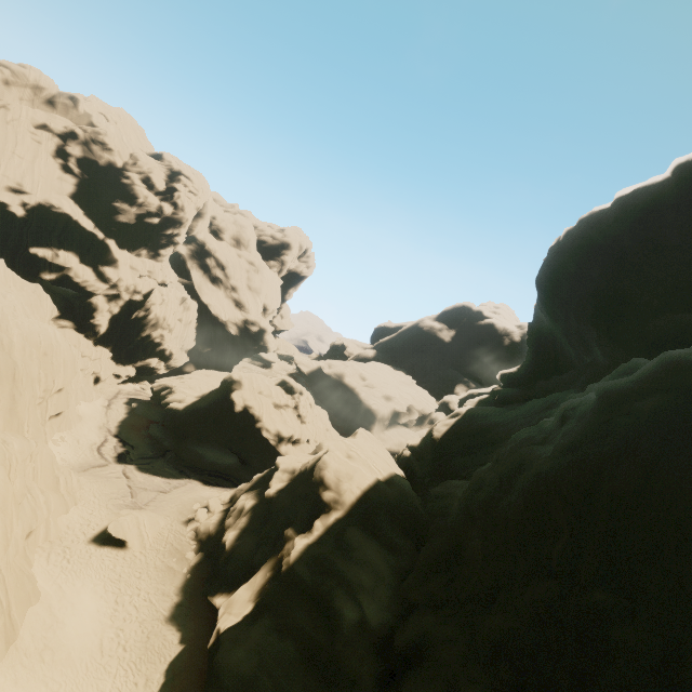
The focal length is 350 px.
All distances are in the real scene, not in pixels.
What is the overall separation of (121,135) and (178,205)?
1531cm

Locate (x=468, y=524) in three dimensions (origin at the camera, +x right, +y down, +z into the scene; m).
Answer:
(7.43, 10.83, 20.94)

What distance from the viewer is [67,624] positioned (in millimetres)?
18781

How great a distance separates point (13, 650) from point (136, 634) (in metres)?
5.78

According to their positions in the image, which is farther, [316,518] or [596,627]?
[316,518]

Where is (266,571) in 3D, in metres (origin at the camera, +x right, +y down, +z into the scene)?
(-5.13, 14.55, 22.33)

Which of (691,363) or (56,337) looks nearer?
(691,363)

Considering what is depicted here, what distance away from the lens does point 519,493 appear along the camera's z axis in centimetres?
1460

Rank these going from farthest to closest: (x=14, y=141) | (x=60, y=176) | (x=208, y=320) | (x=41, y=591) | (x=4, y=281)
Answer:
(x=208, y=320)
(x=60, y=176)
(x=14, y=141)
(x=4, y=281)
(x=41, y=591)

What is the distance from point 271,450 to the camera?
4222 centimetres

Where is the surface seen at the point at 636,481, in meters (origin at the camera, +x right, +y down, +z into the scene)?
(9.68, 4.52, 11.53)

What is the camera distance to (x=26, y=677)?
627 inches

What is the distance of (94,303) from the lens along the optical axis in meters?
49.6

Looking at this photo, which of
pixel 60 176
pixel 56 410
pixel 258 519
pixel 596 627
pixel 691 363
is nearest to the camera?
pixel 596 627

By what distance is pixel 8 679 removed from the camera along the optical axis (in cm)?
1545

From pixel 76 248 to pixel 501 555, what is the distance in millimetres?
62082

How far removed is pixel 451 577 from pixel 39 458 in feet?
100

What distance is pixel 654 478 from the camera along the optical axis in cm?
1136

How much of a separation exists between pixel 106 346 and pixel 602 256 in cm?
6404

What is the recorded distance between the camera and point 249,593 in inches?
831

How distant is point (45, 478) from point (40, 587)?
9573 millimetres

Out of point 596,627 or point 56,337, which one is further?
point 56,337

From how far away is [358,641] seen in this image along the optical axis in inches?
698
